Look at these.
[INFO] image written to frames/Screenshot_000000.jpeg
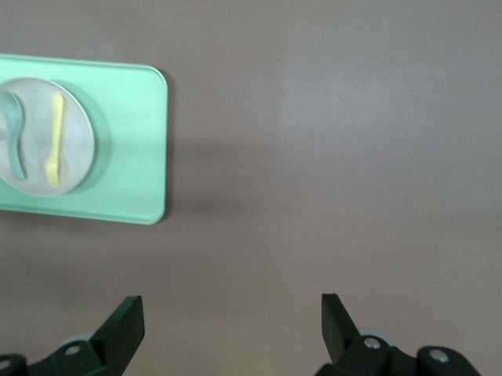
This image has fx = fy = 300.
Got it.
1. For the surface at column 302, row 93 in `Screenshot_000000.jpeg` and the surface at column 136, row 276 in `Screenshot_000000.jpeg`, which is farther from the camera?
The surface at column 136, row 276 in `Screenshot_000000.jpeg`
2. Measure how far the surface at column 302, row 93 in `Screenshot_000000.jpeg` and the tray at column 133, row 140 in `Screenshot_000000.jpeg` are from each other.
29 cm
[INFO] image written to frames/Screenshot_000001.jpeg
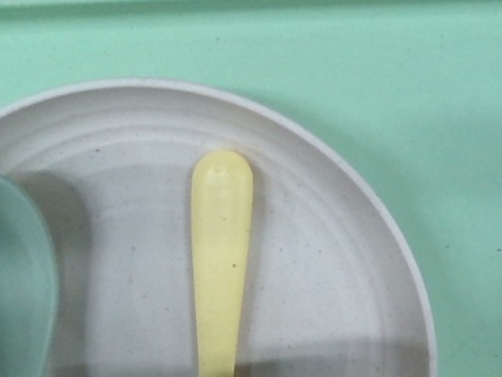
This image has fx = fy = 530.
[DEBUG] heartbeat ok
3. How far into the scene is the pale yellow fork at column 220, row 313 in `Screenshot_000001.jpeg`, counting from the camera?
18 cm
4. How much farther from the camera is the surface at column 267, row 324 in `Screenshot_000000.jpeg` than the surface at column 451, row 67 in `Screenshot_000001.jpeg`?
38 cm
